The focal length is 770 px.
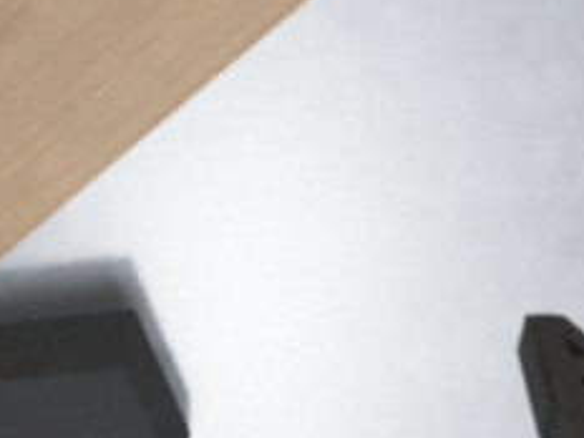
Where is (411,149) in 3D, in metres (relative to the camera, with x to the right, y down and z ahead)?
(0.036, -0.021, 0.233)

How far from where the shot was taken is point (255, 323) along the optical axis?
28.8cm

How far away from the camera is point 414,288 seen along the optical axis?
0.275 meters

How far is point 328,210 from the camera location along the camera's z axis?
25.0 cm

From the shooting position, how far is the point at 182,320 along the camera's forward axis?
0.943 feet

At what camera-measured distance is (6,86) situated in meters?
0.219

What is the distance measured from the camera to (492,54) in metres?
0.210

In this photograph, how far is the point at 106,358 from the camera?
0.267 metres

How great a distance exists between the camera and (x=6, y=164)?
0.783 feet

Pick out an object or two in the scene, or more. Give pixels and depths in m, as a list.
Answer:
- box (66, 414): 0.281 m

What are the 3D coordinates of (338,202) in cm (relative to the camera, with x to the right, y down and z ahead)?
(1.5, -0.5, 24.7)
